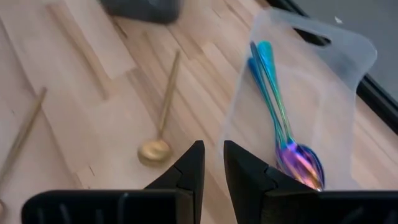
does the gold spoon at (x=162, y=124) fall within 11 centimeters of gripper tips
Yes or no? No.
